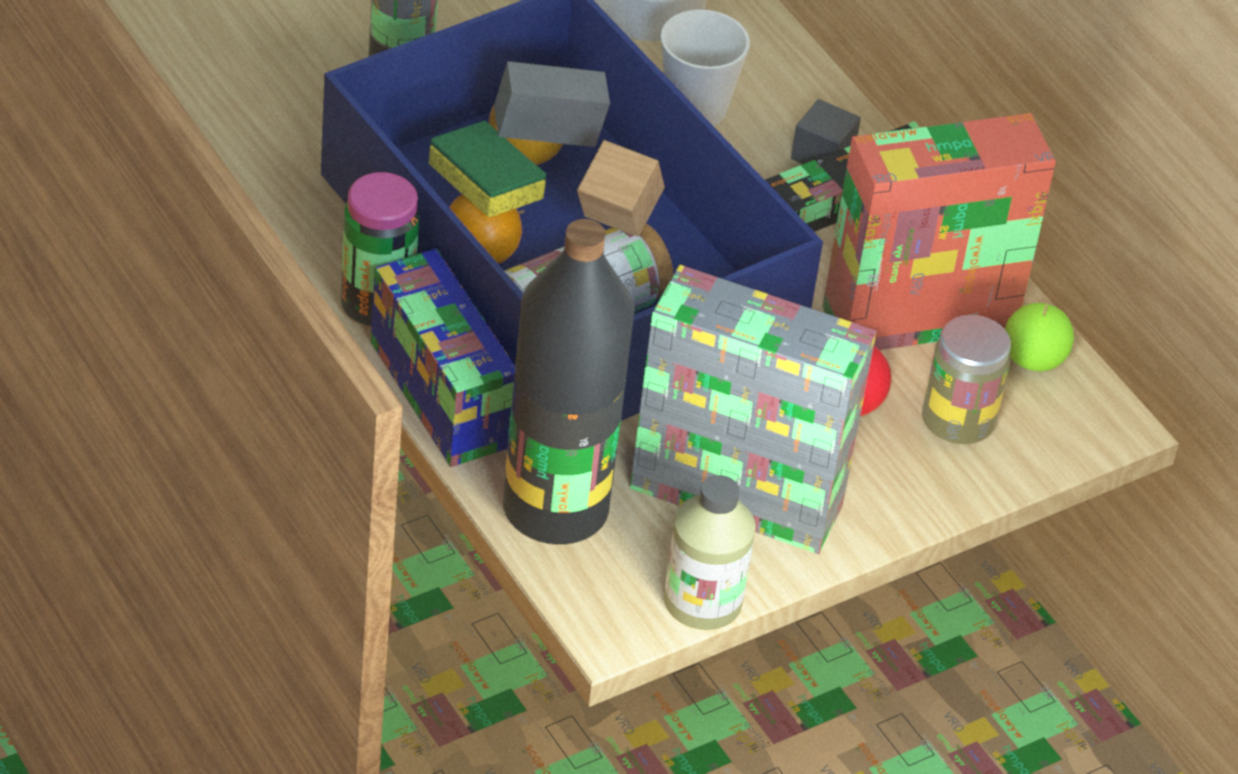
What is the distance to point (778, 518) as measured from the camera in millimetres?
3065

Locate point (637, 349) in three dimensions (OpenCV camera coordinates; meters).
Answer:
(0.016, -0.031, 3.106)

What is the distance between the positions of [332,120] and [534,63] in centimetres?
22.2

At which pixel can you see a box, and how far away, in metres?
[443, 356], 3.068 metres

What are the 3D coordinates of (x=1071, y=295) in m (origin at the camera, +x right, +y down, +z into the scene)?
(0.449, -0.091, 3.742)

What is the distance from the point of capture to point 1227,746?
12.347ft

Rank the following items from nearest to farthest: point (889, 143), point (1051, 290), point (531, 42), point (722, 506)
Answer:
1. point (722, 506)
2. point (889, 143)
3. point (531, 42)
4. point (1051, 290)

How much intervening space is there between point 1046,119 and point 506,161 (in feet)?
2.243

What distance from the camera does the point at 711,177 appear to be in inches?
128.75

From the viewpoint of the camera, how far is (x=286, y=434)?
273.7 cm

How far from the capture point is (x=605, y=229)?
10.876 ft

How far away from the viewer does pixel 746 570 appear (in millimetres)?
2984

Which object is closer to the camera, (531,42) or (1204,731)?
(531,42)

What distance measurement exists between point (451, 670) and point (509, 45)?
0.785 metres

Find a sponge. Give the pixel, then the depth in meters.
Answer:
(486, 168), 3.217 meters

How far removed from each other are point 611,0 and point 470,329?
0.511 metres

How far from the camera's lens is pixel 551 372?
2920mm

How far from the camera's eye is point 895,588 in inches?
157.32

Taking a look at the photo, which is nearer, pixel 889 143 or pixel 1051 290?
pixel 889 143
